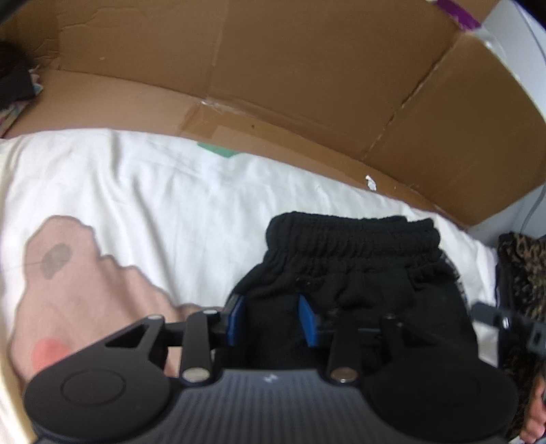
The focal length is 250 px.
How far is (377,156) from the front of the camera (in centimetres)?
27.5

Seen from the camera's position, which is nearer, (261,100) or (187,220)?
(187,220)

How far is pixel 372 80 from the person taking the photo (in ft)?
0.646

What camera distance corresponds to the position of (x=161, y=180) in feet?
0.611

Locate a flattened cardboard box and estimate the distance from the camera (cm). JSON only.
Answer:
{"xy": [273, 85], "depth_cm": 23.9}

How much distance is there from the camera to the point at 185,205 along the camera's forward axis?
185mm

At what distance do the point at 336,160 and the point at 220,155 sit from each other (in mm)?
138

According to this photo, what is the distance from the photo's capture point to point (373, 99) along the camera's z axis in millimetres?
214

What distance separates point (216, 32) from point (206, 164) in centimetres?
15.5

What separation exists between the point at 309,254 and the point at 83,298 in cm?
16.0

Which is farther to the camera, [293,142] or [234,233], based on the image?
[293,142]

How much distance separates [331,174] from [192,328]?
0.747ft

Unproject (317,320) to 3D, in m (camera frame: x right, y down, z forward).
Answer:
(0.020, 0.034, 0.102)

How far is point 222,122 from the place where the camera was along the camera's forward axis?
25.6 cm

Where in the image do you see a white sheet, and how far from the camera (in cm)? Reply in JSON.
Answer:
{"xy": [170, 205], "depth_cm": 18.0}

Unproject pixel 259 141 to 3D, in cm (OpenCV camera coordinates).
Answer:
(-1.1, -10.6, 25.6)

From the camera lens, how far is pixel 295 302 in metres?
0.150

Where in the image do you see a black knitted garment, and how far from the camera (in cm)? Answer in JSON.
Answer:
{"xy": [351, 259], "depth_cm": 17.1}

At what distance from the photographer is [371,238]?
175mm
